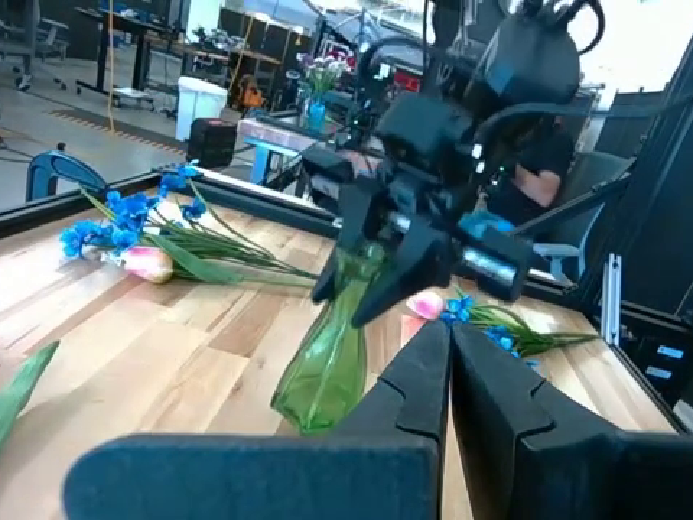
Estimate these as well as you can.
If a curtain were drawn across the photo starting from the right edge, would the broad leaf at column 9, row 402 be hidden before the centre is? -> no
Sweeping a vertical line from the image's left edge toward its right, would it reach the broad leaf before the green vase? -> yes
